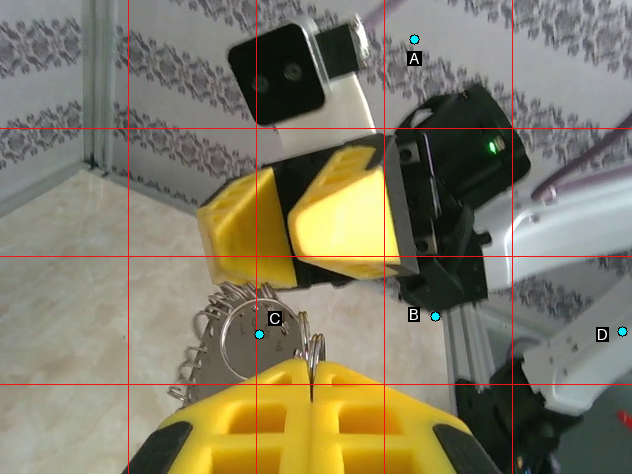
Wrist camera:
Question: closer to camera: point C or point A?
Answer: Point C

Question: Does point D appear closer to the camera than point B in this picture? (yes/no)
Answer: Yes

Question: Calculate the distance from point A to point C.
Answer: 56.7 centimeters

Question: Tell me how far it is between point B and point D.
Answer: 35.3 centimeters

